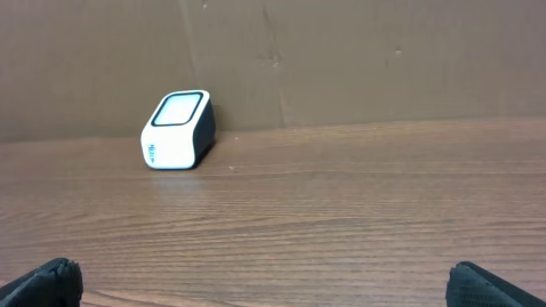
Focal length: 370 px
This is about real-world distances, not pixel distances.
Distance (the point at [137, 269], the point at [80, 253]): 3.5 in
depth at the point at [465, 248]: 13.4 in
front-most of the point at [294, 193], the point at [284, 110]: the point at [294, 193]
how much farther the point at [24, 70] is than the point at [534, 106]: 8.6 in
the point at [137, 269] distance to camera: 15.2 in
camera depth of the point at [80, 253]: 16.8 in
